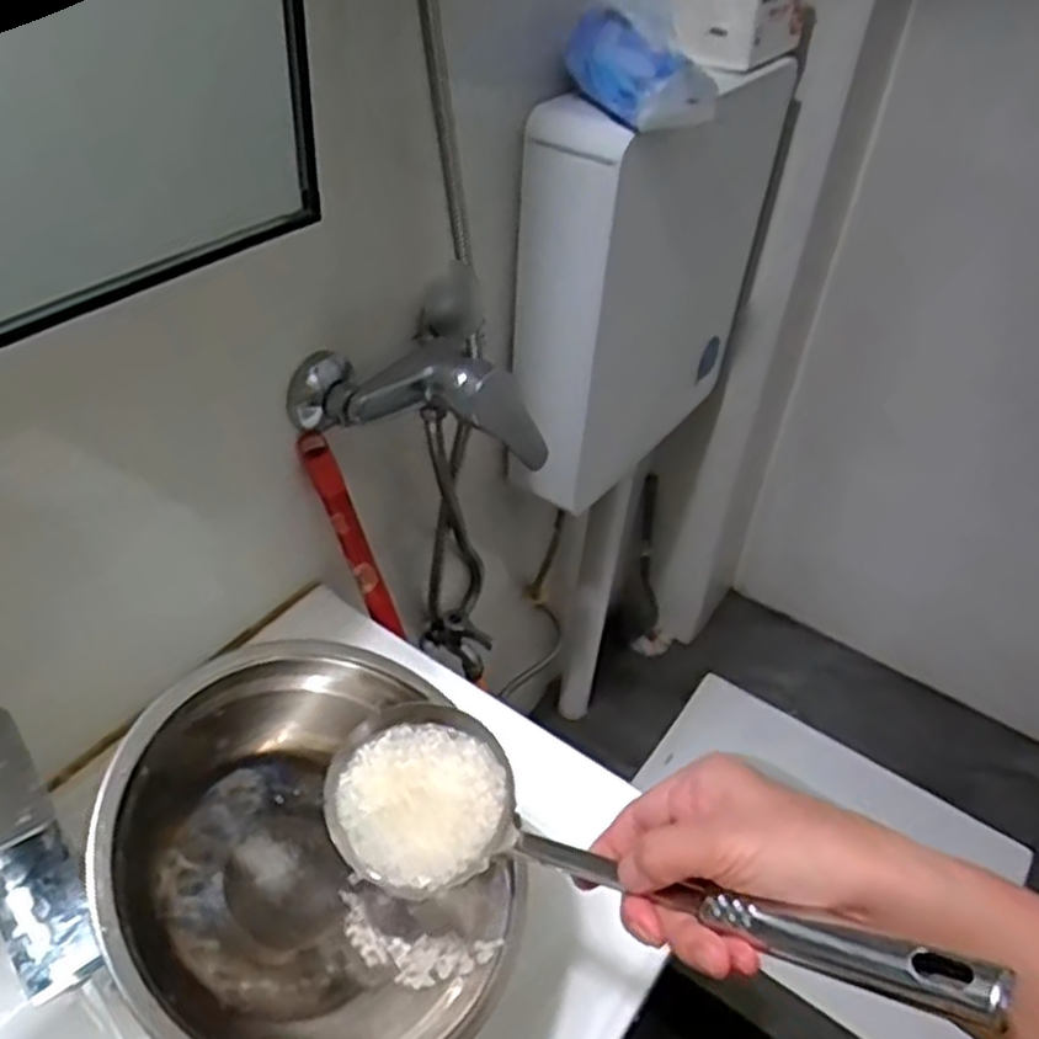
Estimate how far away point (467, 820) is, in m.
0.343
